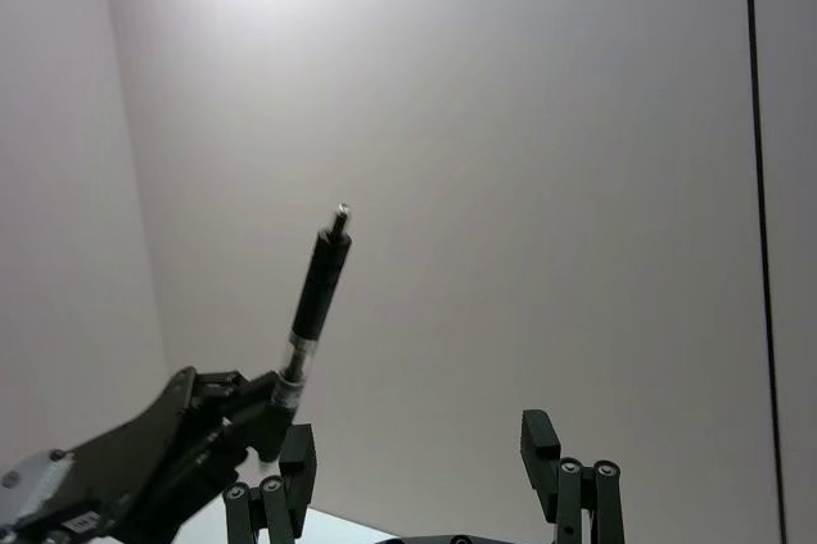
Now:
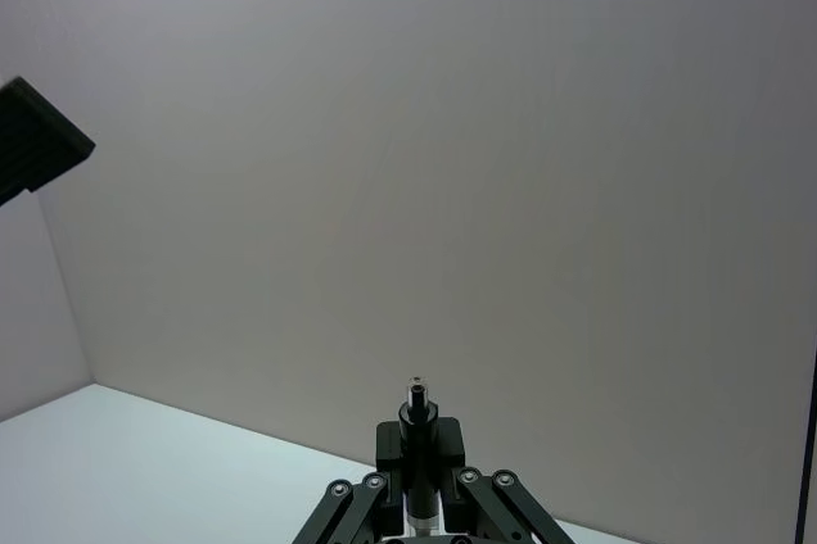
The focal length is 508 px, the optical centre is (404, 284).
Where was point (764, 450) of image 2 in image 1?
[749, 541]
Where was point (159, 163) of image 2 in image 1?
[255, 292]
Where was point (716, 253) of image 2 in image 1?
[687, 376]
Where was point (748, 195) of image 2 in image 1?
[705, 334]
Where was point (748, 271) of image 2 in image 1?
[713, 391]
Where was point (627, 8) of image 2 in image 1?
[604, 201]
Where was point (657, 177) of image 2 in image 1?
[637, 319]
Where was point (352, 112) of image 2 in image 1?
[408, 261]
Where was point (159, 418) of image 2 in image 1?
hidden
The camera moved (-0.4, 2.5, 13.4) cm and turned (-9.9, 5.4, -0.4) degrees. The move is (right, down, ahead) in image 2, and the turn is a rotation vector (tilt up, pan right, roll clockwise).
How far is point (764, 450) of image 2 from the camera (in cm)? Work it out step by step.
Match in image 1: (749, 541)
Lens distortion: small
Without the rotation = (749, 541) rotated by (9.9, -5.4, 0.4) degrees = (662, 430)
Disparity in x = 662 − 764 = -102 px
Pixels from centre = 662 − 404 = 258 px
Depth = (focal length × move right − pixels from centre × move ahead) ÷ disparity = (508 × (-0.4) − 258 × 13.4) ÷ (-102) = (-203.2 − 3457.2) ÷ (-102) = -3660.4 ÷ (-102) = 35.9 cm
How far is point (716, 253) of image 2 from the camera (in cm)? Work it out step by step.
Match in image 1: (687, 376)
Lens distortion: small
Without the rotation = (687, 376) rotated by (9.9, -5.4, 0.4) degrees = (623, 287)
Disparity in x = 623 − 716 = -93 px
Pixels from centre = 623 − 404 = 219 px
Depth = (focal length × move right − pixels from centre × move ahead) ÷ disparity = (508 × (-0.4) − 219 × 13.4) ÷ (-93) = (-203.2 − 2934.6) ÷ (-93) = -3137.8 ÷ (-93) = 33.7 cm
